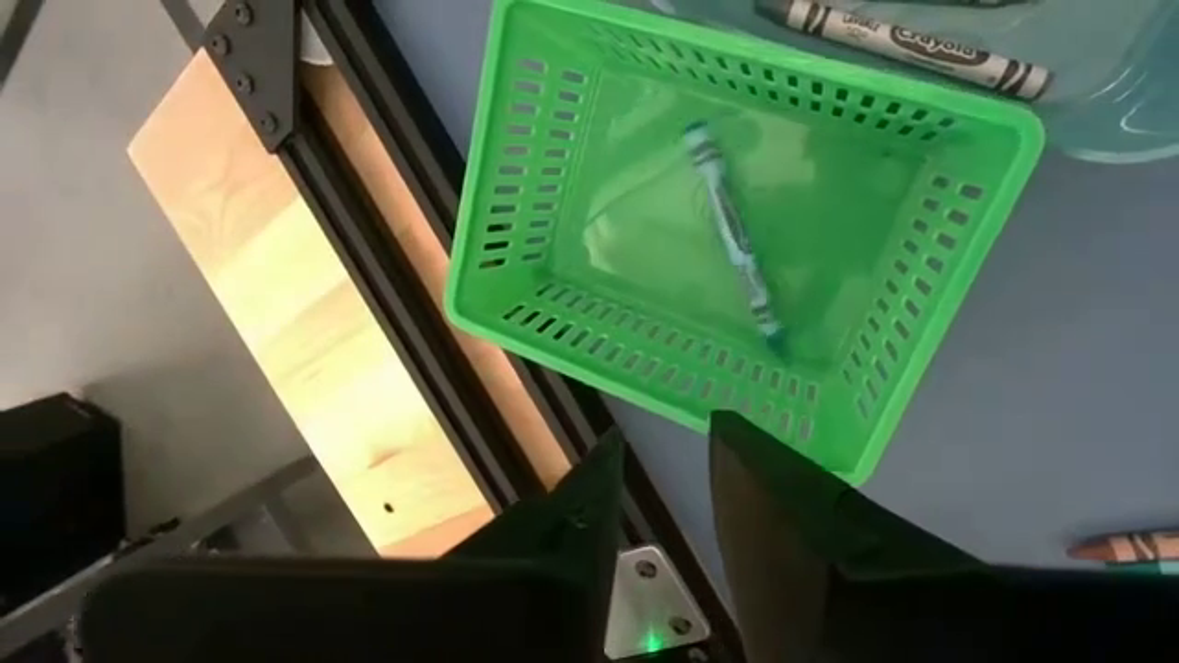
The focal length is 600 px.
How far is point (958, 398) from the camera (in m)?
0.22
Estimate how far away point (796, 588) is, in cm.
6.6
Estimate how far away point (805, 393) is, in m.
0.22
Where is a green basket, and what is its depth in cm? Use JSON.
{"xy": [551, 315], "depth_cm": 23.0}
